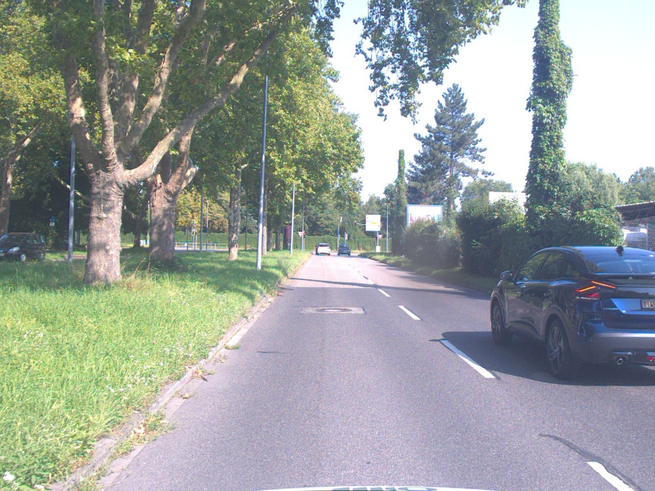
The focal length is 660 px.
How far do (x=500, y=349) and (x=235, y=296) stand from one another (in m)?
6.81

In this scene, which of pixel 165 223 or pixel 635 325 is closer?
pixel 635 325

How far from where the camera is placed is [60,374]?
5697 mm

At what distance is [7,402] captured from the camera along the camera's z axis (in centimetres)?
481

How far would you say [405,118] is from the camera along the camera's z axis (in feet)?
75.1

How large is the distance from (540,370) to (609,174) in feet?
232

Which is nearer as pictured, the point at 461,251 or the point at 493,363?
the point at 493,363

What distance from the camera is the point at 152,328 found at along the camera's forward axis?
26.8 feet

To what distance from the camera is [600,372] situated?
22.7ft

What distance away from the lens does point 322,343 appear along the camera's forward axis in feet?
34.1

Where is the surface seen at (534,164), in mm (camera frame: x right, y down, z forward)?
(6089, -2272, 19206)

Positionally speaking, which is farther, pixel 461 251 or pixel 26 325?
pixel 461 251

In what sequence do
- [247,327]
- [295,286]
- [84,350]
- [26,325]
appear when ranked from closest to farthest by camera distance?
[84,350] < [26,325] < [247,327] < [295,286]

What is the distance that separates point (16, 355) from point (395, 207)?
6719 cm

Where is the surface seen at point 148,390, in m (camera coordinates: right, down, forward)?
(-1.61, 1.24, 6.01)

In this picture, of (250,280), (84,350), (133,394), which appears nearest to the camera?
(133,394)

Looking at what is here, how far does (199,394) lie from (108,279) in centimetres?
746

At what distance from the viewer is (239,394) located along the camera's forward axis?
6.75m

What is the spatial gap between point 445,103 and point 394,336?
216 feet

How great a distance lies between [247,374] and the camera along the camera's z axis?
26.0 ft

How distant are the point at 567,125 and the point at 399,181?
52.5 meters

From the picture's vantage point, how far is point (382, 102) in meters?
23.3

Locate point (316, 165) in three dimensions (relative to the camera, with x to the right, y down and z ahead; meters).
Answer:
(-0.65, -4.50, 39.02)
